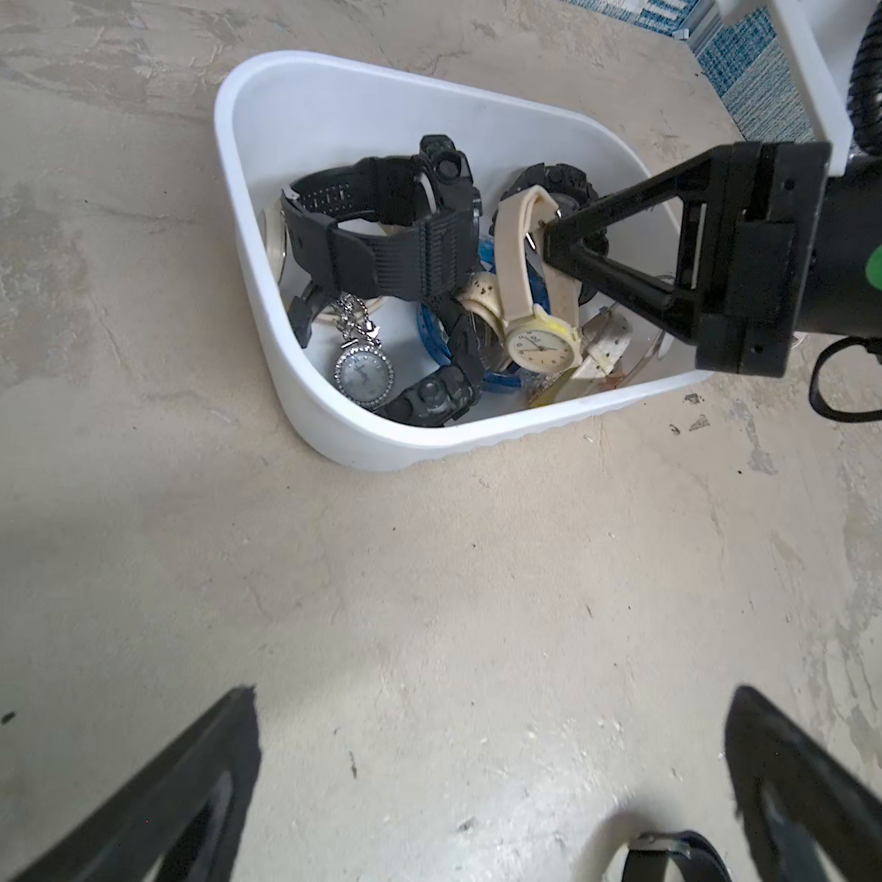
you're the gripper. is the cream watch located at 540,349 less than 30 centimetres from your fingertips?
Yes.
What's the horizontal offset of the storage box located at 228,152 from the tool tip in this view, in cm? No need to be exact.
Just about 9 centimetres left.
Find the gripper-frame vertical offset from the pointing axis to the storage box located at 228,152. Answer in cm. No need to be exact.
Move 9 centimetres up.
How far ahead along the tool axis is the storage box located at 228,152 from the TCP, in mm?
About 122 millimetres.
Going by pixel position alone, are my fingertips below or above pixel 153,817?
In the photo, the fingertips are above pixel 153,817.
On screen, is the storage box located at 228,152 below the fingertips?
No.
